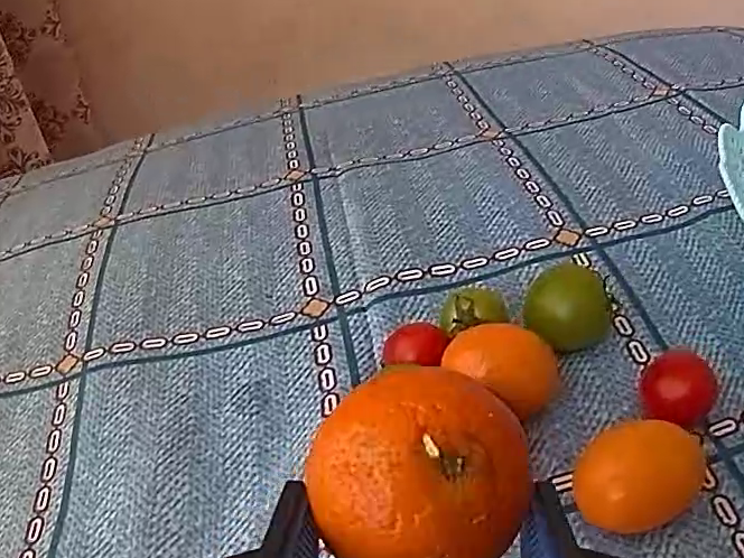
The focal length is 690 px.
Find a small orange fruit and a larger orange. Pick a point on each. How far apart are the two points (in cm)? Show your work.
Small orange fruit: pixel (511, 361), depth ≈ 23.9 cm
Larger orange: pixel (418, 477), depth ≈ 10.2 cm
Difference in the image plane ≈ 3.5 cm
Depth difference = 23.9 - 10.2 = 13.7 cm
Distance = √(difference in the image plane² + depth difference²) = √(3.5² + 13.7²) = 14.1 cm
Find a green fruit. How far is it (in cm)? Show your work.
Location: (567, 300)
Edge pixels: (535, 279), (604, 334)
Size in the image = √((604 - 535)² + (334 - 279)²) = 88 px
Physical size ≈ 3.5 cm
Distance from the camera = focal length · physical size / size in the image = 690 · 3.5 / 88 = 27.4 cm
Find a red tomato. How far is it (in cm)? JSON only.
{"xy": [679, 387], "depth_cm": 23.0}
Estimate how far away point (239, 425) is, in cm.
27.2
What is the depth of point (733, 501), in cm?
21.4
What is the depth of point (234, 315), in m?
0.325
